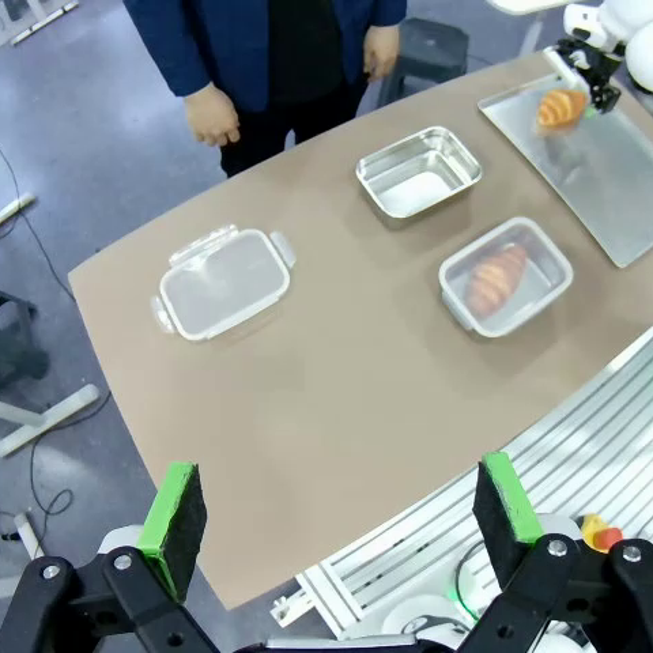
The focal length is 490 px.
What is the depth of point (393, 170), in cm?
80.0
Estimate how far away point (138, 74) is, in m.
2.062
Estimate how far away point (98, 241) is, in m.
1.762
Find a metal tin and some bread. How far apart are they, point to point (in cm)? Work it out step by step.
Metal tin: pixel (426, 169), depth ≈ 81.3 cm
Bread: pixel (495, 278), depth ≈ 69.8 cm
Difference in the image plane ≈ 21.7 cm
Depth difference = 81.3 − 69.8 = 11.5 cm
Total distance = √(difference in the image plane² + depth difference²) = √(21.7² + 11.5²) = 24.6 cm
